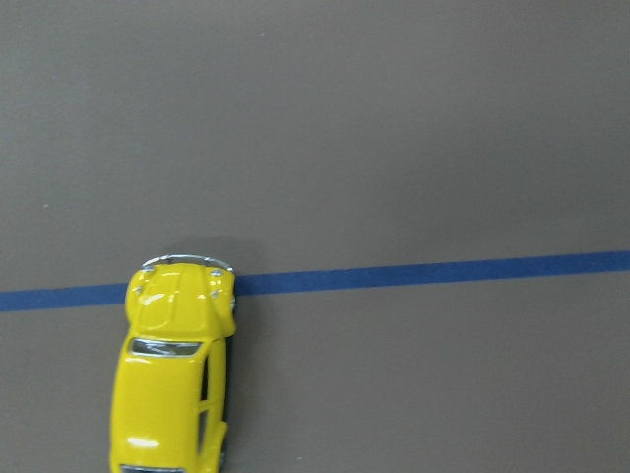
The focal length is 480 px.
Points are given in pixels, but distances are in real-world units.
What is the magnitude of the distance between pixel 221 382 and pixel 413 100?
171 mm

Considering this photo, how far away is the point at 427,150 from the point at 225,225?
111 millimetres

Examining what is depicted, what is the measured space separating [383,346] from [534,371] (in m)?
0.07

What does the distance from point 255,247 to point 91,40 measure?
155 mm

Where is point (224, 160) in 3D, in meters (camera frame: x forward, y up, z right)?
(0.255, 0.040, -0.070)

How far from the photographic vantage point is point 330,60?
0.857ft

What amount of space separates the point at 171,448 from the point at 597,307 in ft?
0.67

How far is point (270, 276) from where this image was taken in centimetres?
24.3

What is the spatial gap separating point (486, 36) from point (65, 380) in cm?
28.4

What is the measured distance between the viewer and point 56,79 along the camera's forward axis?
0.27 meters

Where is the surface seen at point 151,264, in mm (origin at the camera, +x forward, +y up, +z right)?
(246, -15, -105)

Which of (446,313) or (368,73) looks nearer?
(446,313)

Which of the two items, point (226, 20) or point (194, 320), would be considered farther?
point (226, 20)

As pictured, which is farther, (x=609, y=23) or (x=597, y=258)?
(x=609, y=23)

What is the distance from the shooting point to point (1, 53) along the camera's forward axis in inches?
10.74

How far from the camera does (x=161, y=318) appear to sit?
0.22m

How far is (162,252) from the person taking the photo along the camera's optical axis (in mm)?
248

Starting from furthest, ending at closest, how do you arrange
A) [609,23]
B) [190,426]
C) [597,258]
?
[609,23] → [597,258] → [190,426]

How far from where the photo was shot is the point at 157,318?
22.0 cm

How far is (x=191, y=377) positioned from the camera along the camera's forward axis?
0.21 metres

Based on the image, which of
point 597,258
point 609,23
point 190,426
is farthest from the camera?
point 609,23

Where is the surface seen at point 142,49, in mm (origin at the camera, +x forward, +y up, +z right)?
(269, 104, -120)

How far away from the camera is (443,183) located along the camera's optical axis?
0.808 feet
